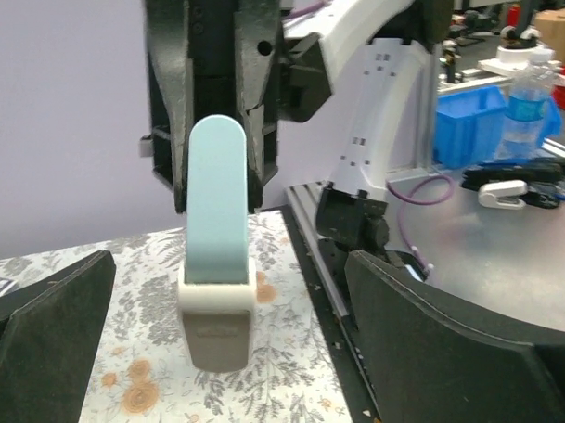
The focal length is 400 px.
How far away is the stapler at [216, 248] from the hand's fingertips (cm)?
1.4 cm

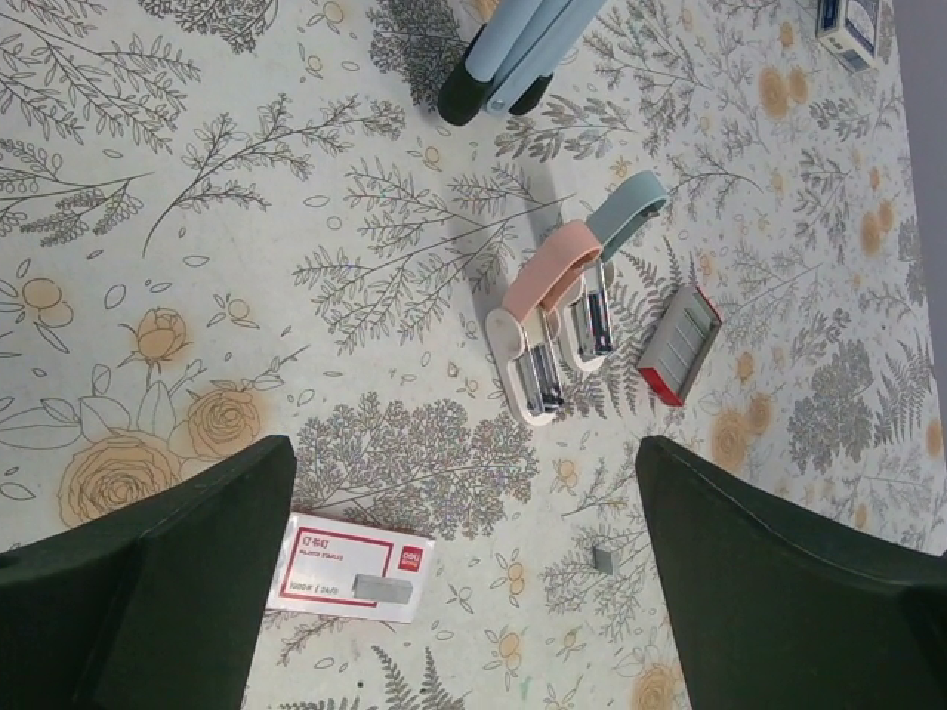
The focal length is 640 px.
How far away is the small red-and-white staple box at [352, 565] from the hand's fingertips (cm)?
13.3 cm

